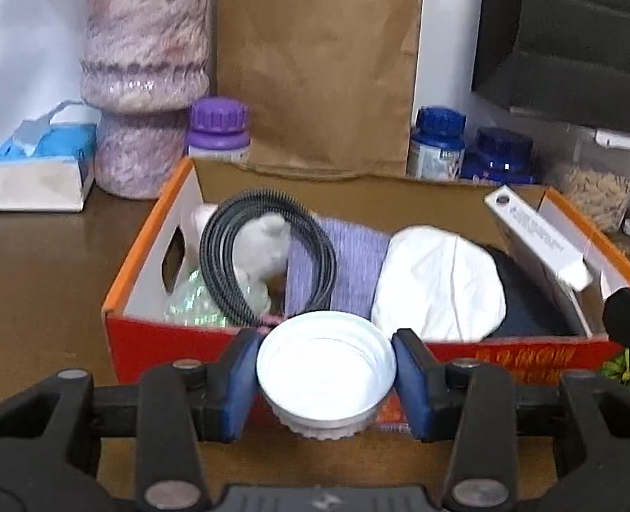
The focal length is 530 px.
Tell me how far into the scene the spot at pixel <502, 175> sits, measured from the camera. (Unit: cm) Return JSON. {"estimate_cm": 53.2}
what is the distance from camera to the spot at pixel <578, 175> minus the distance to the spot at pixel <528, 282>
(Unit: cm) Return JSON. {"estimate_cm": 17.1}
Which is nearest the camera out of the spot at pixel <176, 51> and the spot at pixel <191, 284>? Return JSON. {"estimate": "spot at pixel <191, 284>"}
